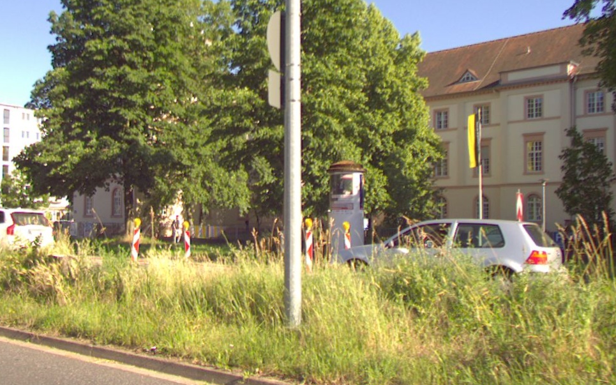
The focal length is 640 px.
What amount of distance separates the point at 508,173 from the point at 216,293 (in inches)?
2041

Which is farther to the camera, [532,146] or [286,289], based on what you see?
[532,146]

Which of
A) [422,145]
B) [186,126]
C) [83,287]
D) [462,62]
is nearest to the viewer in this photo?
[83,287]

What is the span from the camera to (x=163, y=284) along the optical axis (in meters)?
7.45

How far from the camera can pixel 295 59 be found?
20.2ft

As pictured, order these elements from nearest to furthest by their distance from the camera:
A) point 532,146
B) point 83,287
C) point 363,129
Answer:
point 83,287 → point 363,129 → point 532,146

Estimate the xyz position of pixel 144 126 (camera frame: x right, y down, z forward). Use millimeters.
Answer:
(-9591, -3767, 36476)

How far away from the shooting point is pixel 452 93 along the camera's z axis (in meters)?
58.9

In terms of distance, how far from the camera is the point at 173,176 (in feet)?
142

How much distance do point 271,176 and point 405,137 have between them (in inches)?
419

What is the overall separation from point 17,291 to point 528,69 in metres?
52.7

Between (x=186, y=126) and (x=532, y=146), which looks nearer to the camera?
(x=186, y=126)

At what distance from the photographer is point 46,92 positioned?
1373 inches

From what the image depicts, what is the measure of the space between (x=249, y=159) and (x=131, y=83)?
29.6 feet

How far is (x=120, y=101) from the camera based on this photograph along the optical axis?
114ft

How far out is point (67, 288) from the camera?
7.35 m

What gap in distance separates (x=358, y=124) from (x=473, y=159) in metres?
26.0

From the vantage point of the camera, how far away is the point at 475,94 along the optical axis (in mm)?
57871

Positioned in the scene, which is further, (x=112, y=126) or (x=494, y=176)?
(x=494, y=176)

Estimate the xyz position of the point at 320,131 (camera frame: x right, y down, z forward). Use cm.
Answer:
(41, -236, 2586)

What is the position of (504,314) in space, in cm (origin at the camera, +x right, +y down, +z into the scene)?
(170, 105, 607)

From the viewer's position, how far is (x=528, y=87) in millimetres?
55001

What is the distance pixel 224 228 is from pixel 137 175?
22.7 m
